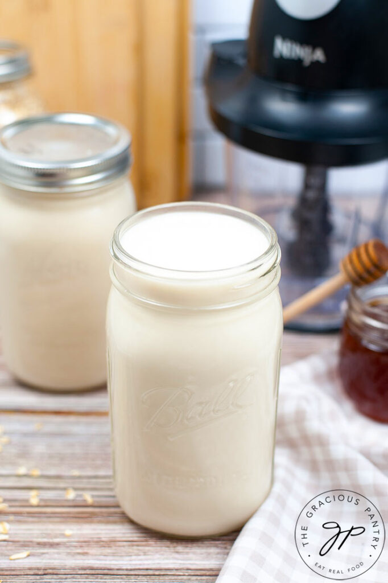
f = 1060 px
The glass mason jar near [193, 365] measures 0.091 m across.
The physical length of the glass mason jar near [193, 365] comes to roughly 0.179 m.
The longest visible dimension of the jar rim near [196, 274] is 0.089 m.
